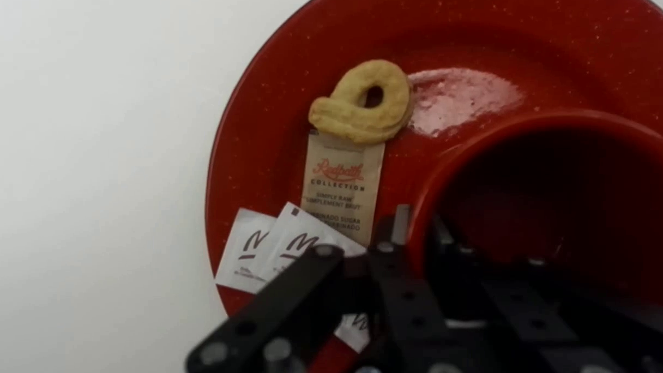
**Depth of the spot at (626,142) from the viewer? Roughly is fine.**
It's 13 centimetres away.

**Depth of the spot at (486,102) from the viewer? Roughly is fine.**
It's 21 centimetres away.

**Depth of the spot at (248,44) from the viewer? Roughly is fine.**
It's 23 centimetres away.

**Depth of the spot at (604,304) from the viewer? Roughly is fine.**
It's 10 centimetres away.

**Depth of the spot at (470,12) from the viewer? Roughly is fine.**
It's 20 centimetres away.

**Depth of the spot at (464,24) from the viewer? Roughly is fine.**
It's 20 centimetres away.

